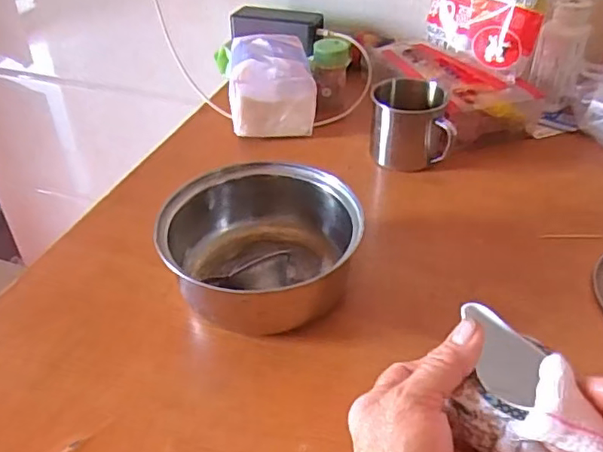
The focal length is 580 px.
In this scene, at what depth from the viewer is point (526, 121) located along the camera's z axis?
0.690m

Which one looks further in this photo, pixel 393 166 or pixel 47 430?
pixel 393 166

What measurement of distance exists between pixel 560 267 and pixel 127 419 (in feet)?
1.282

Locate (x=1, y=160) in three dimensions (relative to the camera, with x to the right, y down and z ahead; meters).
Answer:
(-0.761, -0.167, 1.468)

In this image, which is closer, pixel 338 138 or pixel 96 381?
pixel 96 381

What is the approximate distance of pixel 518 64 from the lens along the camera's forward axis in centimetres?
68.6

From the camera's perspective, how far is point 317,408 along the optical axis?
1.363 feet

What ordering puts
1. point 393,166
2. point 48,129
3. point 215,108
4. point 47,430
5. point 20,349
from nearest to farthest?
point 47,430 < point 20,349 < point 393,166 < point 215,108 < point 48,129

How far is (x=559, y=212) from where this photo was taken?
61.3cm

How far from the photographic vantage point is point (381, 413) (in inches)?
11.89

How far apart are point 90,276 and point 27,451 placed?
164 millimetres

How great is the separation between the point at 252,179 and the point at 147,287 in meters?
0.134

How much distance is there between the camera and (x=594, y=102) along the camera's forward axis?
0.683m

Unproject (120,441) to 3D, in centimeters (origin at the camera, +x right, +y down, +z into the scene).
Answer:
(-12.5, 15.0, 40.3)

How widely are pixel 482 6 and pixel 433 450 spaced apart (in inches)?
22.65

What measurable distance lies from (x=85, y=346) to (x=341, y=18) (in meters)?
0.667

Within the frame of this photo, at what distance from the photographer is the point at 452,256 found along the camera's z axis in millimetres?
546

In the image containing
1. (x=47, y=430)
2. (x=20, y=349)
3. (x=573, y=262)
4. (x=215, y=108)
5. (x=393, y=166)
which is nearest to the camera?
(x=47, y=430)

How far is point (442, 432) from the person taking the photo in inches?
11.43

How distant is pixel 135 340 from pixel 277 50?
0.400 m

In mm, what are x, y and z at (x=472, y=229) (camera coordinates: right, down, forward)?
(174, 3, 589)

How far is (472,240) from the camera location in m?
0.570
